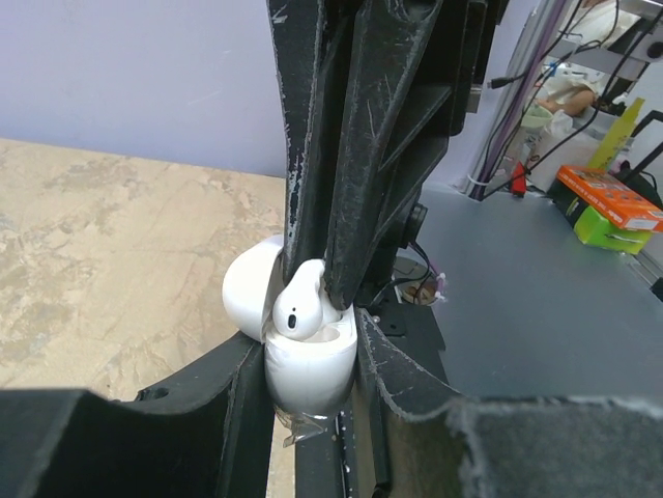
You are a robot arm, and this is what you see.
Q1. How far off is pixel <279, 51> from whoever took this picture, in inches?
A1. 4.1in

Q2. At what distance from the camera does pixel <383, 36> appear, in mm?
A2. 96mm

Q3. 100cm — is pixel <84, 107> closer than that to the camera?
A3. yes

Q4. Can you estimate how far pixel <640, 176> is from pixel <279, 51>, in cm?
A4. 255.2cm

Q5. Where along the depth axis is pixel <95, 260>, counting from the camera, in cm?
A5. 44.0cm

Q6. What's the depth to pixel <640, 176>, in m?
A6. 2.073m

